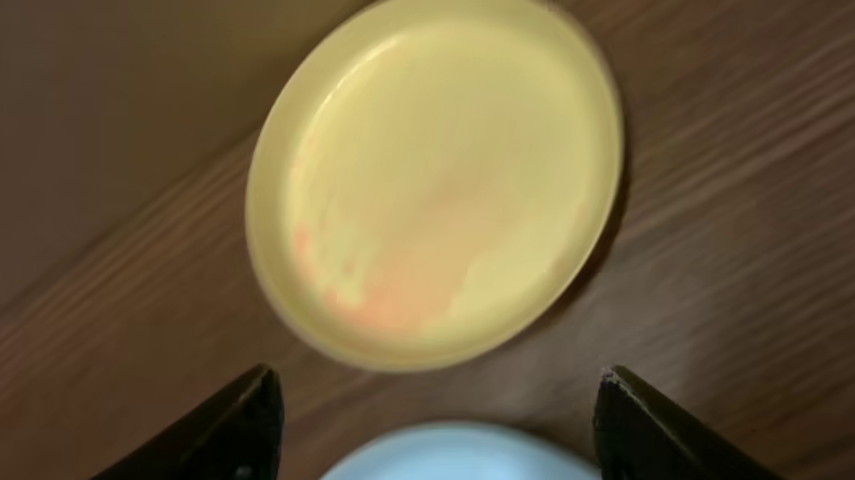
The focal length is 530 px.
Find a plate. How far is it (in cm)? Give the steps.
Location: (438, 152)
Endpoints: (286, 322), (579, 30)
Size in pixels = √((579 − 286)² + (322 − 30)²) = 414 px
True size ≈ 19.7 cm
Distance from the camera = focal length × true size ÷ size in pixels = 530 × 19.7 ÷ 414 = 25.2 cm
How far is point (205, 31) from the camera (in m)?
0.26
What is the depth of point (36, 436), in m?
0.32
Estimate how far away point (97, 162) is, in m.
0.30
